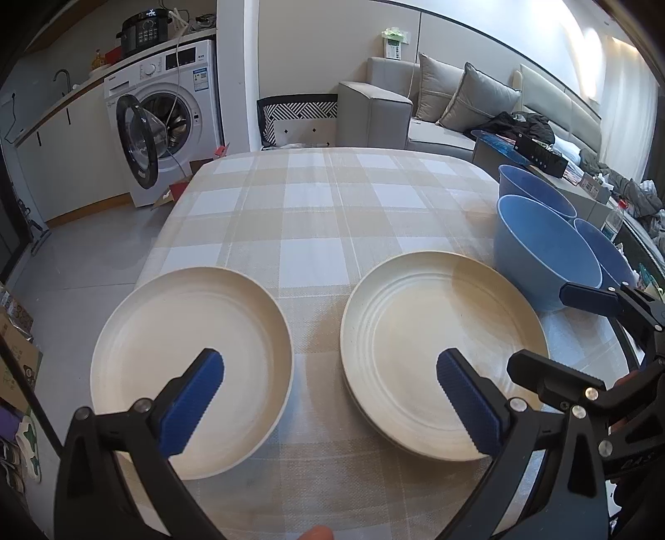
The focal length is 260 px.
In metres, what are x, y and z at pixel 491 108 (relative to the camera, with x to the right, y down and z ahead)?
(0.926, -0.967, 1.007)

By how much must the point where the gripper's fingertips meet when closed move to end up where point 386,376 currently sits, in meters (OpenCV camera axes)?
(0.045, 0.044, 0.056)

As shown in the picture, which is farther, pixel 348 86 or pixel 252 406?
pixel 348 86

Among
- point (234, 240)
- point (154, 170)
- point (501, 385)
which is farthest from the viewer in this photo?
point (154, 170)

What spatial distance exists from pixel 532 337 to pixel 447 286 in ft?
0.357

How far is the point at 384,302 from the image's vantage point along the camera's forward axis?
9.04 inches

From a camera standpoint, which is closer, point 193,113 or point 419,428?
point 419,428

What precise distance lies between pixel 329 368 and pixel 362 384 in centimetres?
3.4

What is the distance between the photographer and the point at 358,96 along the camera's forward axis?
3.101 feet

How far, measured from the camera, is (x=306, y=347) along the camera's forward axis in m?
0.212

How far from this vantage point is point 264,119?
141.3cm

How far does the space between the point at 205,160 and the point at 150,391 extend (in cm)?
120.0

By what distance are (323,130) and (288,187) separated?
1.444 meters

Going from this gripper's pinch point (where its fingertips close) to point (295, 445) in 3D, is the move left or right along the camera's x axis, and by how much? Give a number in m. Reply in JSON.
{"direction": "left", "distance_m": 0.025}

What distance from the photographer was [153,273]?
0.259 meters

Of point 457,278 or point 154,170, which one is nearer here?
point 457,278

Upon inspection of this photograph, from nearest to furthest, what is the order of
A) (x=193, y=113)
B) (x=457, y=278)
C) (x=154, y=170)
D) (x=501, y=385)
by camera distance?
(x=501, y=385)
(x=457, y=278)
(x=154, y=170)
(x=193, y=113)

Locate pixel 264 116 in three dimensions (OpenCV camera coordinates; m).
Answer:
(-0.428, -1.050, 1.401)

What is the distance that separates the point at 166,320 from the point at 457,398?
0.248m

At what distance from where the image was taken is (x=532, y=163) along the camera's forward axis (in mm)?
574

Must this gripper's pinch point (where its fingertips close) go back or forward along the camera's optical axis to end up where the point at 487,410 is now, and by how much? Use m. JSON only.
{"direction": "back", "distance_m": 0.066}

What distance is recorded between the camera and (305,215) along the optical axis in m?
0.345

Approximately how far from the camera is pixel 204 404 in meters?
0.085

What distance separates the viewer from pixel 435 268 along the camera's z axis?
253 mm

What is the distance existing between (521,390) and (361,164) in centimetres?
46.7

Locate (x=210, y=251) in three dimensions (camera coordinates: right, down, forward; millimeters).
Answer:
(-147, -30, 288)

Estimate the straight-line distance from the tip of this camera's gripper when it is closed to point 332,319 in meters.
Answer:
0.102
